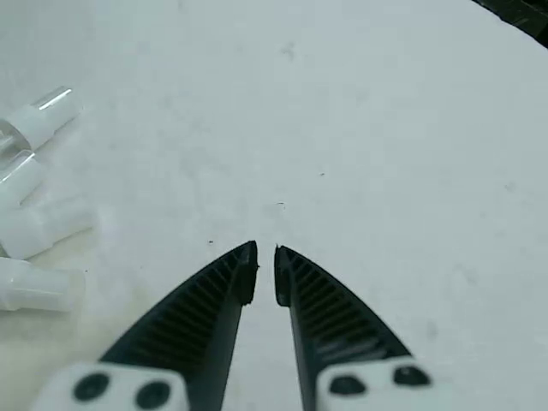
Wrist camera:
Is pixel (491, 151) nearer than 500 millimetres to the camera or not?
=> Yes
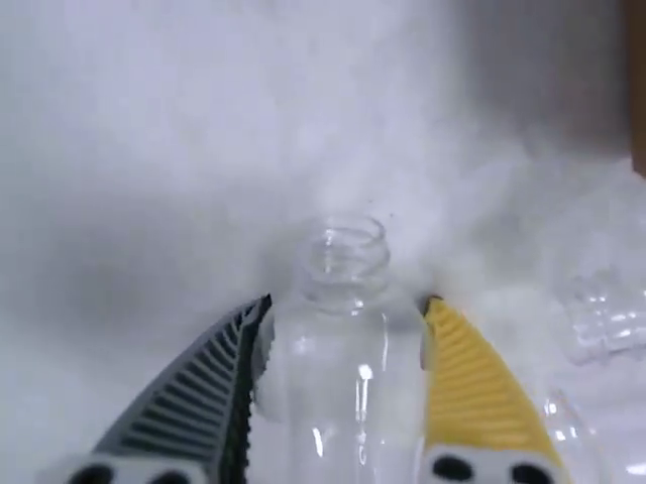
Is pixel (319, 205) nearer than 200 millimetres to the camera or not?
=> Yes
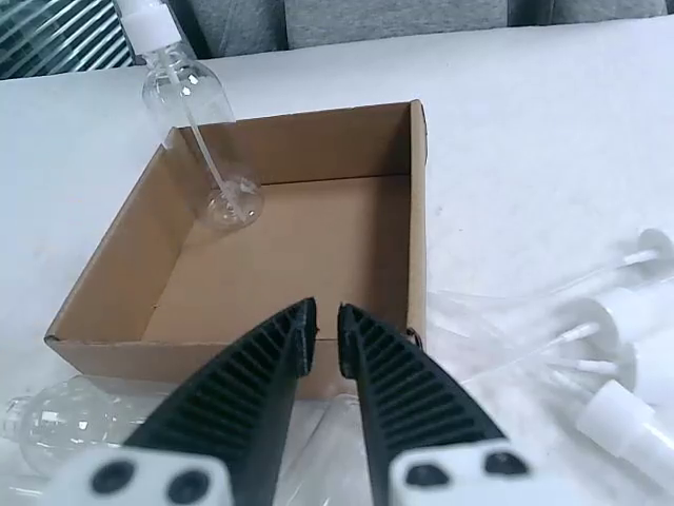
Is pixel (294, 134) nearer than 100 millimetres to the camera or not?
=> No
